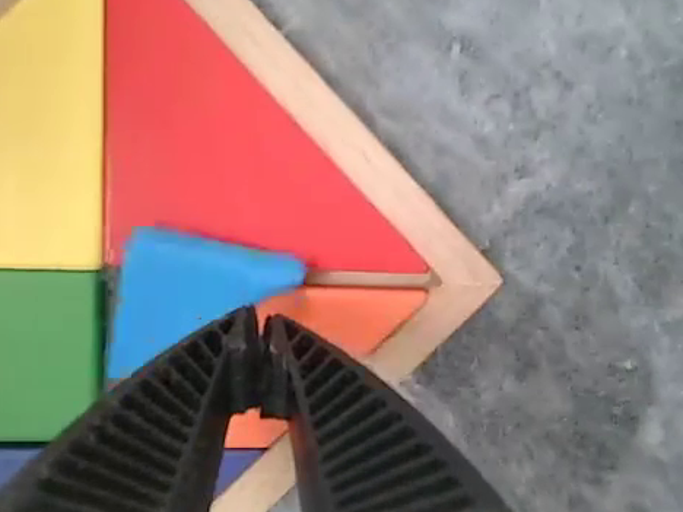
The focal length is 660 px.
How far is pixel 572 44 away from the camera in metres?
0.152

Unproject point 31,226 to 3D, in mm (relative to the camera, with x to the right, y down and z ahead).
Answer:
(-63, -6, 132)

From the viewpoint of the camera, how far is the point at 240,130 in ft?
0.451

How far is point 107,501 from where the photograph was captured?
84 millimetres

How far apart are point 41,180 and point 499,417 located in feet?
0.375

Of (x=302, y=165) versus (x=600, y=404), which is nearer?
(x=302, y=165)

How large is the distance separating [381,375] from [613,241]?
0.207 feet

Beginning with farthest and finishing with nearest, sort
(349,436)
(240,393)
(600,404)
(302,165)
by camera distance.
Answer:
(600,404) > (302,165) > (240,393) > (349,436)

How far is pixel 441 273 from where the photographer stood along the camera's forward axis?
0.148 meters

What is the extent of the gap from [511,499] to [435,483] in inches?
3.19

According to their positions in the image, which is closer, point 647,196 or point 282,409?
point 282,409

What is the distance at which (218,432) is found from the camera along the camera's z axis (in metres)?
0.111

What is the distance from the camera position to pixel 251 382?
0.123 m

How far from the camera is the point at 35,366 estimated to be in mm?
135

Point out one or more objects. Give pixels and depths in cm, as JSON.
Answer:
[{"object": "light blue triangle", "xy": [170, 298], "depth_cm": 13.7}, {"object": "tray", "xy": [310, 123], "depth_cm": 14.0}, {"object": "red triangle", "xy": [209, 153], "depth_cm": 13.7}, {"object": "yellow triangle", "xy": [3, 139], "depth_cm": 13.0}, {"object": "green square", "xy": [6, 352], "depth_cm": 13.3}]

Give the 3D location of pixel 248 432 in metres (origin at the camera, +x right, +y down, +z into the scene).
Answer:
(-0.020, 0.038, 0.144)

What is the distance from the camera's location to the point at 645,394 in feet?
0.531
